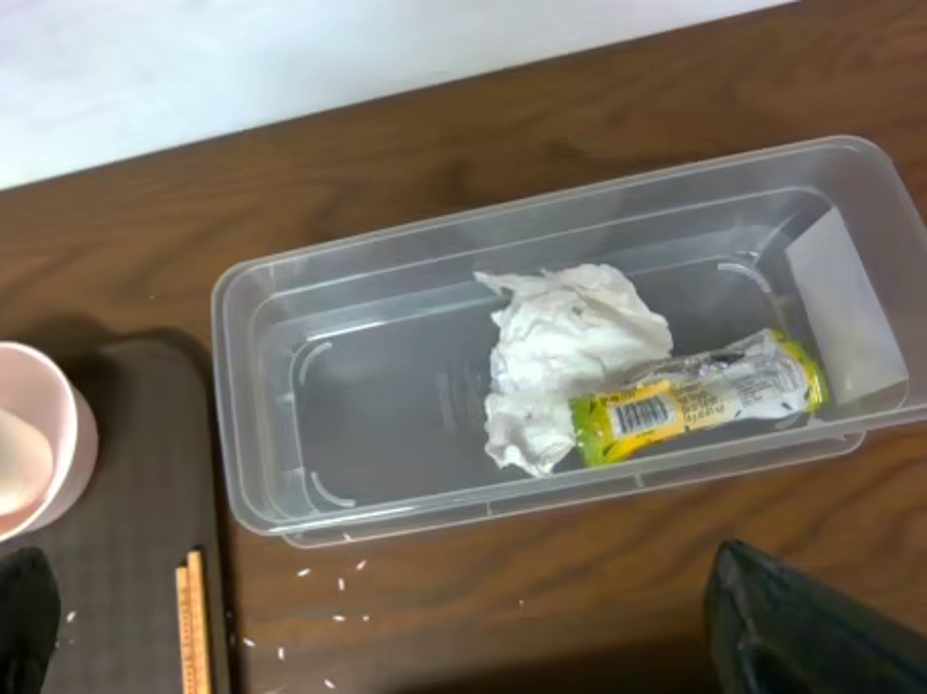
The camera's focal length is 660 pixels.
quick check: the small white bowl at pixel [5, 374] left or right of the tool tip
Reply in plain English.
Going by the photo, left.
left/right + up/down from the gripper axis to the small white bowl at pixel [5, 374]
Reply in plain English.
The sideways and vertical offset from the gripper's axis to the small white bowl at pixel [5, 374] is 22.3 centimeters to the left and 10.1 centimeters down.
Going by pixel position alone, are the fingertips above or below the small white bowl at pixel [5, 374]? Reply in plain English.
In the photo, the fingertips are below the small white bowl at pixel [5, 374].
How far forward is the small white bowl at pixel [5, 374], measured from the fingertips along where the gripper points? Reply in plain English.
The small white bowl at pixel [5, 374] is 28.7 centimeters ahead.
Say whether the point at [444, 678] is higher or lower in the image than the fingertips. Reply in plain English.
The point at [444, 678] is lower in the image.
